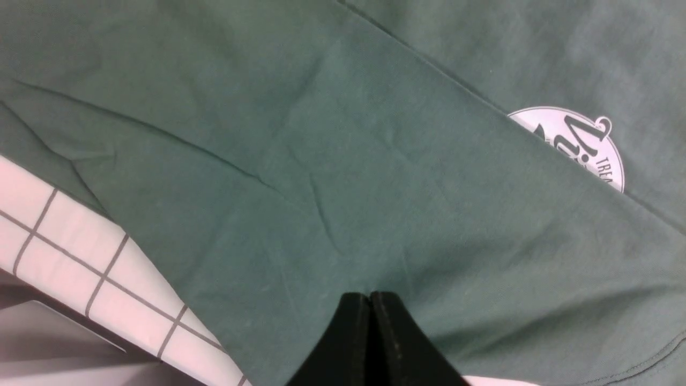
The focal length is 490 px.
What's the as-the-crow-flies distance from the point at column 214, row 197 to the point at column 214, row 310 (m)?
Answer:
0.064 m
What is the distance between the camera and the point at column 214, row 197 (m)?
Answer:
0.268 m
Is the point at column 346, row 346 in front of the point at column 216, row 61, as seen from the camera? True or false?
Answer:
True
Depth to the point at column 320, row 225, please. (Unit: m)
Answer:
0.266 m
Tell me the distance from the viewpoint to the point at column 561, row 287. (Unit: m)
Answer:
0.265 m
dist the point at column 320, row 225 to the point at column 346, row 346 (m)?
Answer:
0.179 m
